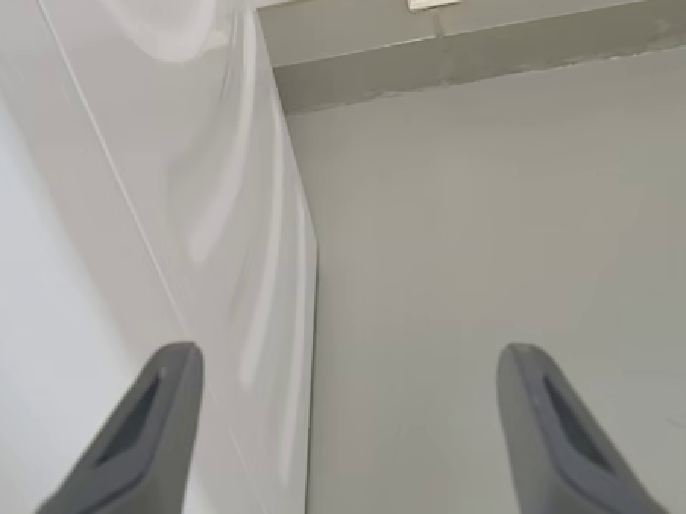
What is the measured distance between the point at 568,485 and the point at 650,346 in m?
0.559

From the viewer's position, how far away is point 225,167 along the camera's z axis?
434 millimetres

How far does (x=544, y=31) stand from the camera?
0.946m

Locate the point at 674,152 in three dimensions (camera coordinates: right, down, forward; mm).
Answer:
(352, -111, 797)

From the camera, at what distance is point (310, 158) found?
0.931 metres

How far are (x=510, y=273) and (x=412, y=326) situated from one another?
4.27 inches

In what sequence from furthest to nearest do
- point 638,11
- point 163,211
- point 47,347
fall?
point 638,11 > point 163,211 > point 47,347

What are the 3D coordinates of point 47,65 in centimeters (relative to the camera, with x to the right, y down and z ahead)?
(-9.4, -6.1, 23.2)

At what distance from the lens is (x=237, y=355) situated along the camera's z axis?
1.305 ft

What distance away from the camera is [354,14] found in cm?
103.6

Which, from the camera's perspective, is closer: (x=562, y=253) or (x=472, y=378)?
(x=472, y=378)

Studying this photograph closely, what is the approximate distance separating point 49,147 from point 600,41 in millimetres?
876

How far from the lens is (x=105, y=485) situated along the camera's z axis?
0.253 feet

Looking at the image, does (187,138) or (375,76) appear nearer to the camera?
(187,138)

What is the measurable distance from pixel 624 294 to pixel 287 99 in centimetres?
52.0

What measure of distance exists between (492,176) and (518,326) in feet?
0.782

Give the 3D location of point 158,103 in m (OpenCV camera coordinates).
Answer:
(-0.083, -0.069, 0.334)

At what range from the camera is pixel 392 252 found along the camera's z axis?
0.747 meters

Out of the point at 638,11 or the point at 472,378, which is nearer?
the point at 472,378

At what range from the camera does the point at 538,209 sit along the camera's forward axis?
0.761 meters

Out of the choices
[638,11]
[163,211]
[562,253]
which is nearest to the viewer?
[163,211]

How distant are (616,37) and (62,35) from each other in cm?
86.5

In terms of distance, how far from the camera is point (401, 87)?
3.229 ft
